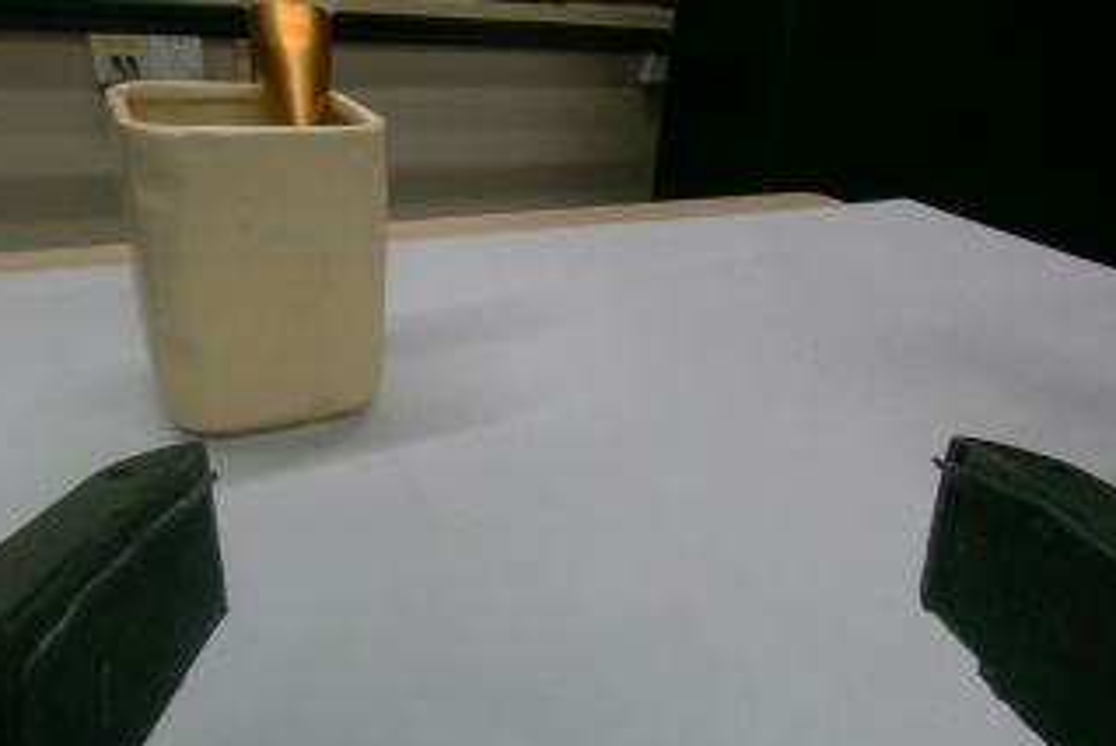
- From this photo, how wide is the cup? Use a full sentence.
- The cup measures 7.9 centimetres across.
- wondering how long the cup is
Use a full sentence.
- The span of the cup along its longest direction is 13.1 centimetres.
